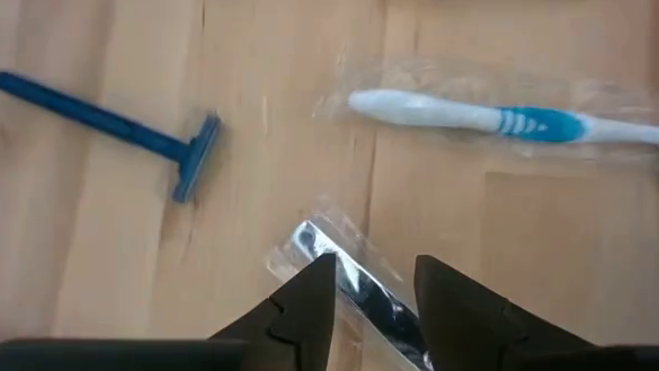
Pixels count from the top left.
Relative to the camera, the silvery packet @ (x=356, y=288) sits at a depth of 15.1 centimetres.
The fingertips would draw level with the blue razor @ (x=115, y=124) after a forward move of 6.1 centimetres.
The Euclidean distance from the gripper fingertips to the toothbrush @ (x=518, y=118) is 8.8 centimetres.
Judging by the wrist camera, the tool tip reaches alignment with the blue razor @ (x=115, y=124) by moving up.
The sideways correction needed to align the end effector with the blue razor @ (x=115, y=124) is 10.9 centimetres to the left.
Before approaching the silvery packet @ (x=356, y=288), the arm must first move 0.7 centimetres to the left and 2.9 centimetres down.
